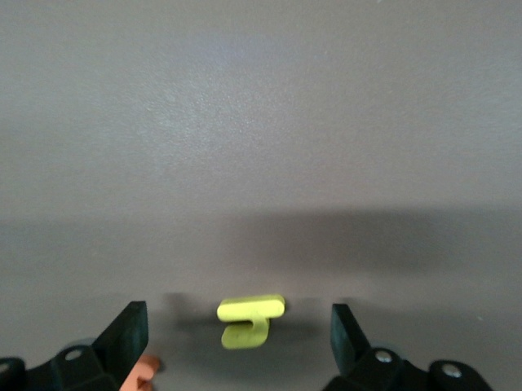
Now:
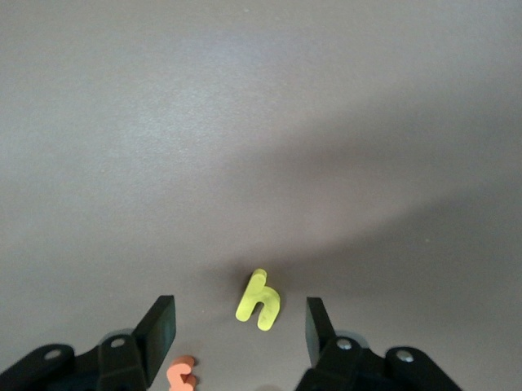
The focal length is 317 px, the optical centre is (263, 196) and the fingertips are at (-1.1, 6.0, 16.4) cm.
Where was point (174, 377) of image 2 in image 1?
[129, 381]
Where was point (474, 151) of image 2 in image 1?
out of view
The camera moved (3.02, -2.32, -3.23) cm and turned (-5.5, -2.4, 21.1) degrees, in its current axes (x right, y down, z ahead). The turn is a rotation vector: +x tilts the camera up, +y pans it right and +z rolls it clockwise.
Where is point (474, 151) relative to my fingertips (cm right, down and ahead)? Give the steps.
In image 1: out of view, so can't triangulate
Depth by eye ≈ 16.7 cm
Right of the camera ≈ 11.3 cm
Down from the camera ≈ -2.4 cm
From the fingertips = (right, down, depth) − fingertips = (11.3, -2.4, 16.7) − (-1.1, 6.0, 16.4) = (12.4, -8.4, 0.3) cm
Is that point where the fingertips would close? no
